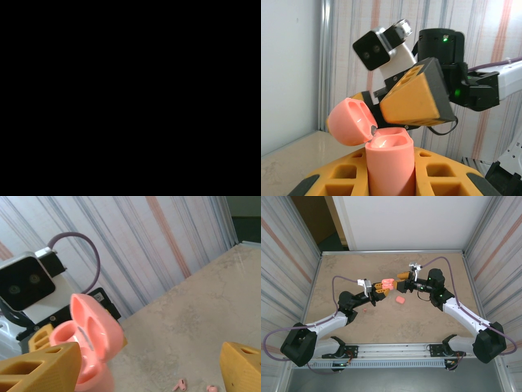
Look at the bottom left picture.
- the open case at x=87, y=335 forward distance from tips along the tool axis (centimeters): 1.7
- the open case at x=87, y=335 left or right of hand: left
